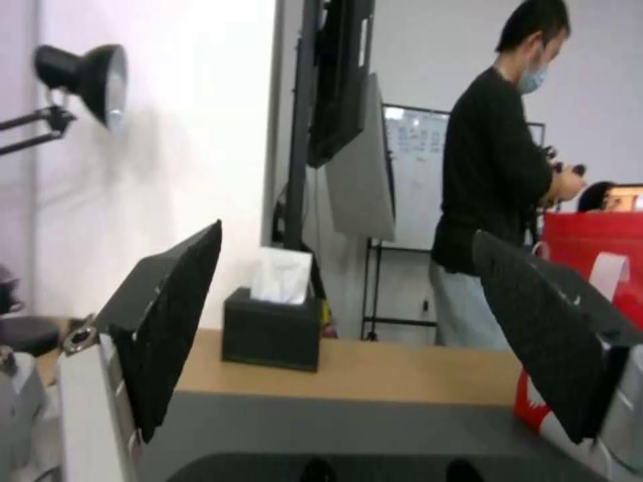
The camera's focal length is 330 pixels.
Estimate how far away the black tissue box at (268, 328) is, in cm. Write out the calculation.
Real size ≈ 19.5 cm
Opposite edges: (223, 322), (320, 335)
Size in the image = √((320 − 223)² + (335 − 322)²) = 98 px
Depth = focal length × real size ÷ size in the image = 330 × 19.5 ÷ 98 = 65.7 cm
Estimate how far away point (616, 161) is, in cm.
308.6
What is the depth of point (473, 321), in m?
1.26
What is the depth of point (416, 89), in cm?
296.5
